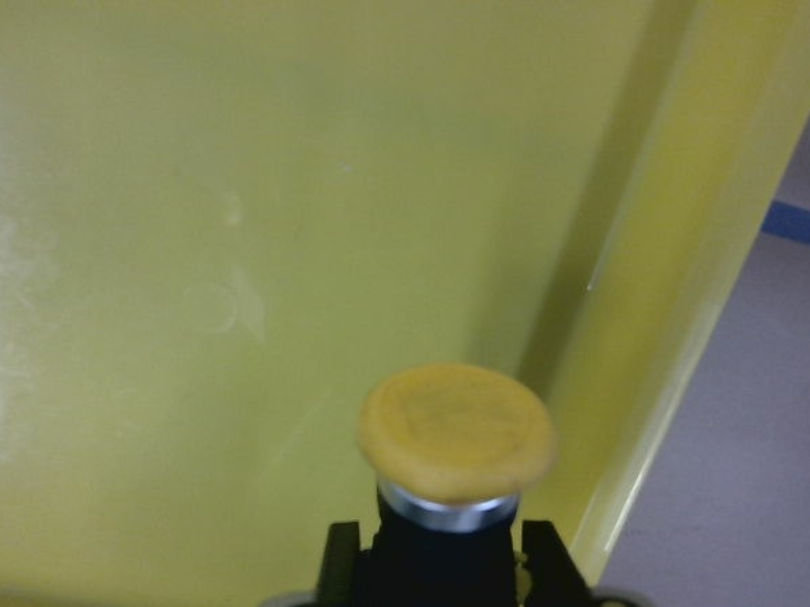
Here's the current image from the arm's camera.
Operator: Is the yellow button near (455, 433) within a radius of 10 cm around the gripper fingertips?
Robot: Yes
